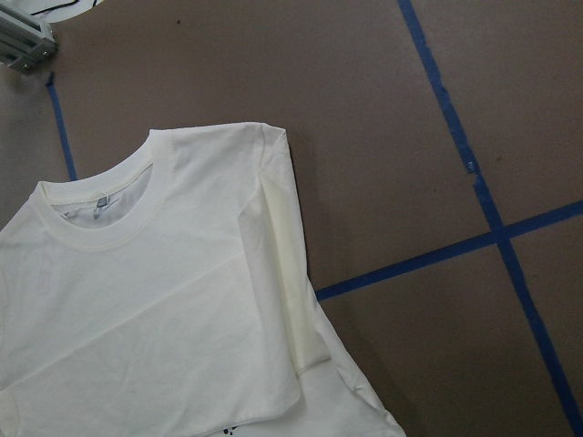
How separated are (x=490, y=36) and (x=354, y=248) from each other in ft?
0.687

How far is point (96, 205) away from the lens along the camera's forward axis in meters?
0.476

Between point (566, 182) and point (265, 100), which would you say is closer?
point (566, 182)

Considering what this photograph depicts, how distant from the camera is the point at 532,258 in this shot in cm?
32.6

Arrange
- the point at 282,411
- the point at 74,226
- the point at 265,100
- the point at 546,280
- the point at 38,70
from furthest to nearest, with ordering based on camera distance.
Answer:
the point at 38,70 > the point at 74,226 > the point at 265,100 > the point at 282,411 > the point at 546,280

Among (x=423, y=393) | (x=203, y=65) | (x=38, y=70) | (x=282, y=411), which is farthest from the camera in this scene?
(x=38, y=70)

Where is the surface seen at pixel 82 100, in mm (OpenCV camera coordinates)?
(-247, -137, 494)

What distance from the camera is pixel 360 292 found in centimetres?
36.9

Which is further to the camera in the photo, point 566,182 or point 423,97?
point 423,97

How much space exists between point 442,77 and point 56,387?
20.21 inches

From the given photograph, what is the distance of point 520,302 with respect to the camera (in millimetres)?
326

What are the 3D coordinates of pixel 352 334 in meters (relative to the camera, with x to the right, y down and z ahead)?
(0.053, 0.103, 0.368)

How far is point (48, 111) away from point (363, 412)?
0.487 meters

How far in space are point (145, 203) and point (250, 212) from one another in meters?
0.134

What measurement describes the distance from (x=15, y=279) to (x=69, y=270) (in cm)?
8.7

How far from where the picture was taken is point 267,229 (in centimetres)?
39.7

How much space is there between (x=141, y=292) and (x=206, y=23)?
292mm

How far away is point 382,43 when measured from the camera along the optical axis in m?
0.378

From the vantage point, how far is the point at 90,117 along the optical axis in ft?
1.603

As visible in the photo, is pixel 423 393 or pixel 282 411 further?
pixel 282 411

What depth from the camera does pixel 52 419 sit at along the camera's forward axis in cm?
47.2

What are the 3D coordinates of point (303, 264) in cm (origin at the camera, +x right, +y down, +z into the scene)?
(1.0, 4.3, 38.0)

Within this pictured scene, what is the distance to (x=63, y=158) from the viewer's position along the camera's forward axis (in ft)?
1.634
